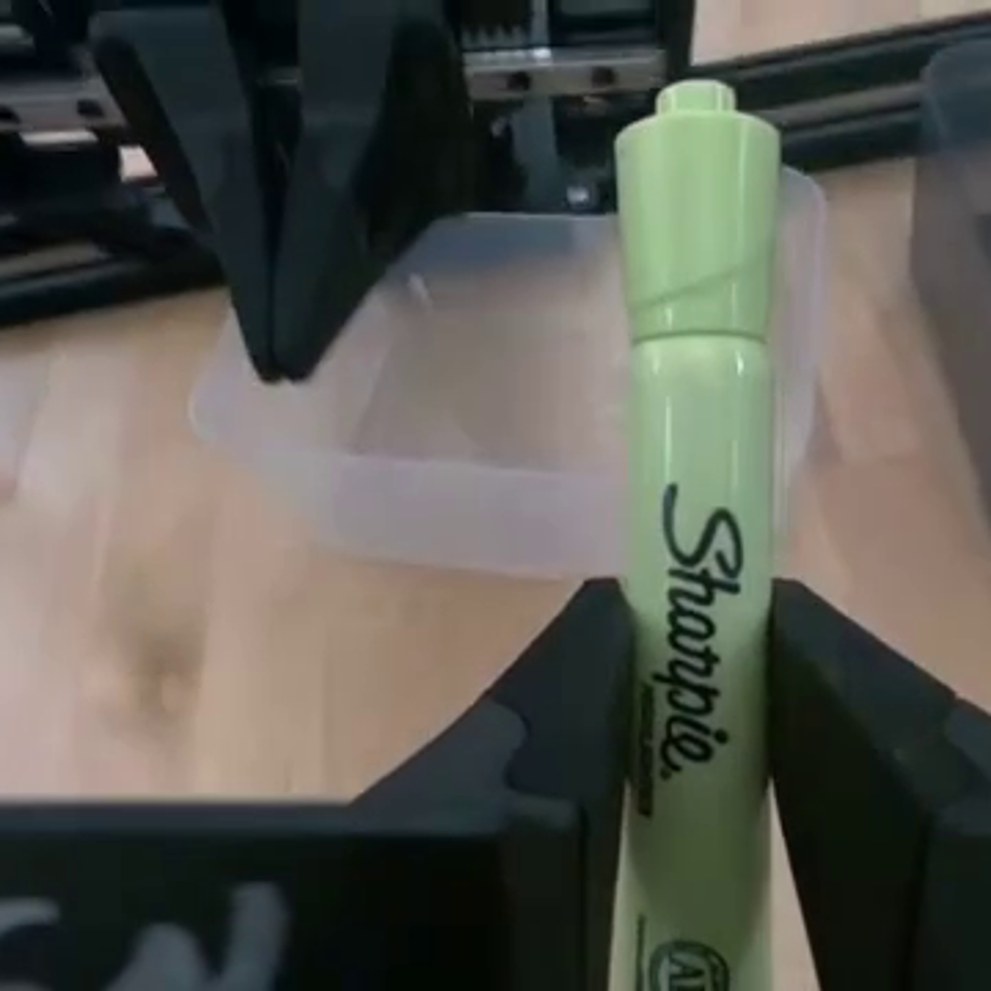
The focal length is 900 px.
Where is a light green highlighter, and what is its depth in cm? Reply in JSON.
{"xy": [700, 163], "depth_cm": 9.4}
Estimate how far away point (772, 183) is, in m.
0.098
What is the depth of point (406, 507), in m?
0.288
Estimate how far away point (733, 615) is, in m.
0.093
